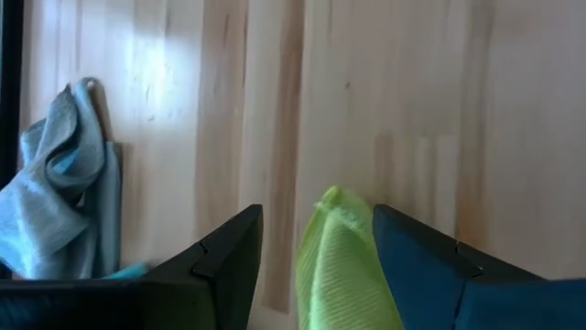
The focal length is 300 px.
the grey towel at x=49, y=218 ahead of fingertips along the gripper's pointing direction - 11.9 cm
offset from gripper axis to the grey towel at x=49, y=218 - 21.6 cm to the left; 6.8 cm down
